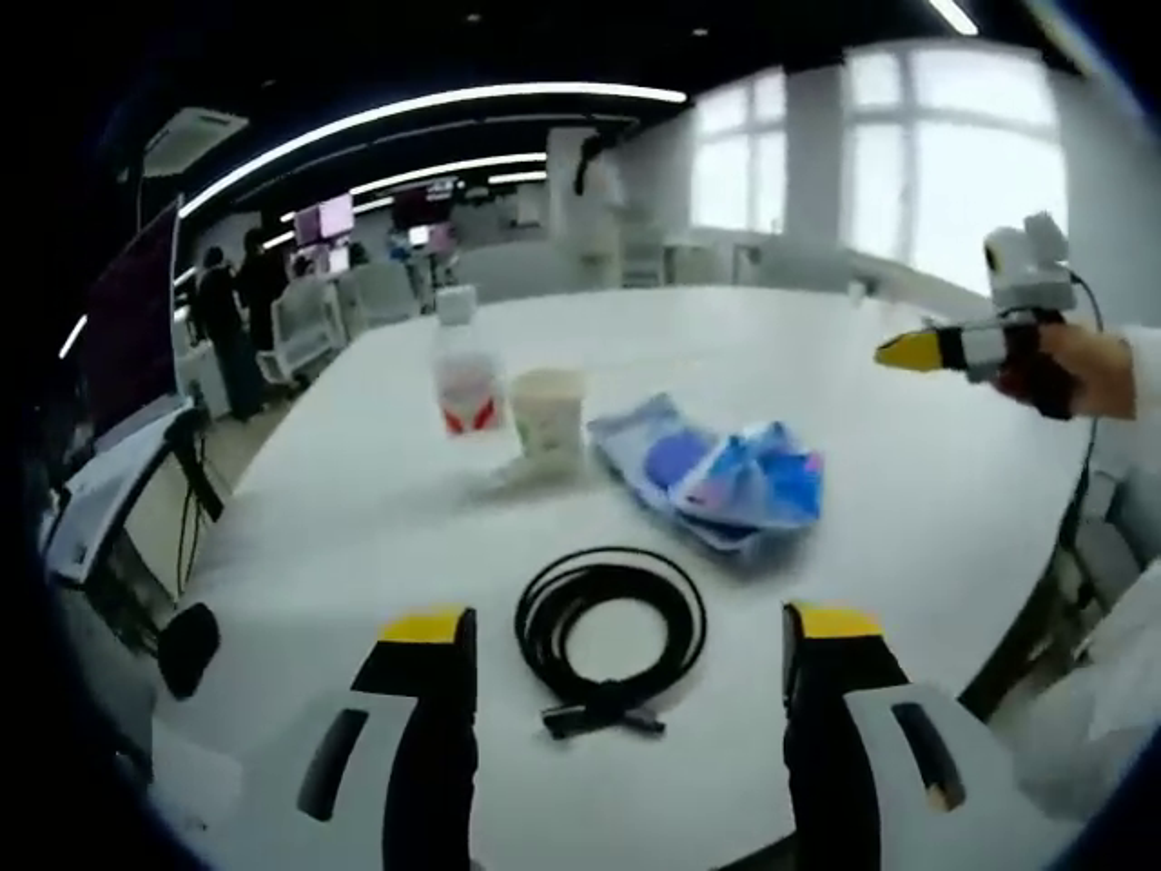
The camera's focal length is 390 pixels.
The paper cup at [546, 394] less wide than 3.9cm? Reply YES or NO. NO.
For the log: distance between the bottle at [468, 394] and the paper cup at [546, 394], in centimeters? Number only. 6.9
The bottle at [468, 394] is how far from the camera, in centimeters? Number only. 28.0
So how far away from us is the paper cup at [546, 394] in this picture, in centimeters? Number only. 32.2
